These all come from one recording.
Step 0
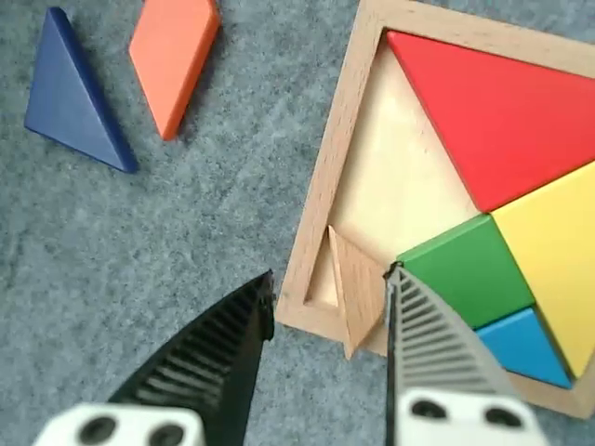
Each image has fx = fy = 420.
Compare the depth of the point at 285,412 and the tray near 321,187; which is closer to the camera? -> The tray near 321,187.
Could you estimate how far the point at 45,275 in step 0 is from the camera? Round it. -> 0.19 m.
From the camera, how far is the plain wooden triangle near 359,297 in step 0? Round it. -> 0.15 m.
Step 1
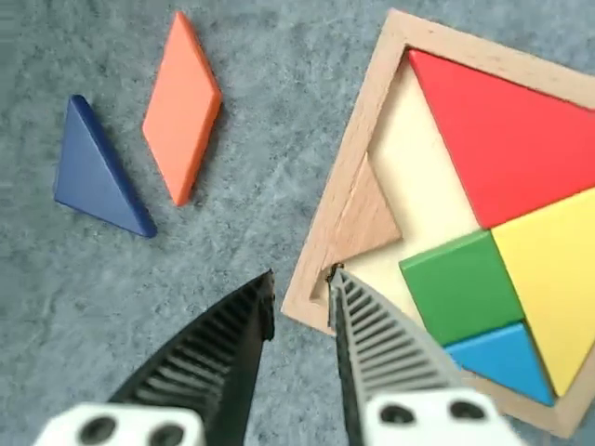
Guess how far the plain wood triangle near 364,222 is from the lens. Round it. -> 0.17 m.
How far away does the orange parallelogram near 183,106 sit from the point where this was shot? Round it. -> 0.17 m.
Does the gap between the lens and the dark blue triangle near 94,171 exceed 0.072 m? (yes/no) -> Yes.
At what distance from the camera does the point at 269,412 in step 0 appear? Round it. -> 0.18 m.
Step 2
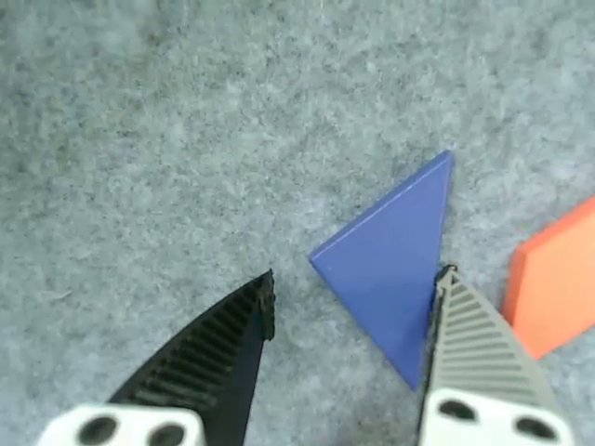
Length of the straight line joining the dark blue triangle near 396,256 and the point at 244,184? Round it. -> 0.05 m.
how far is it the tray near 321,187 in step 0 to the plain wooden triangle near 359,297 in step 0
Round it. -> 0.04 m.
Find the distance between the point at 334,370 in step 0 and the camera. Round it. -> 0.17 m.
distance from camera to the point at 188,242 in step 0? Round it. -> 0.17 m.
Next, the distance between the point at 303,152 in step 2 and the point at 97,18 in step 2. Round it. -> 0.07 m.
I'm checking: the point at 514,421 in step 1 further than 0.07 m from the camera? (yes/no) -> Yes.
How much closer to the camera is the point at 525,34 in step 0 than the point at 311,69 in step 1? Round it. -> 0.03 m.
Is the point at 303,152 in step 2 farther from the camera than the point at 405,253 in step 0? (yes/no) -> No.
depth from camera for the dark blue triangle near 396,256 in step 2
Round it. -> 0.11 m.
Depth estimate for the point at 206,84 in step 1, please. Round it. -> 0.17 m.
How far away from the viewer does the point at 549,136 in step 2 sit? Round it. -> 0.11 m.
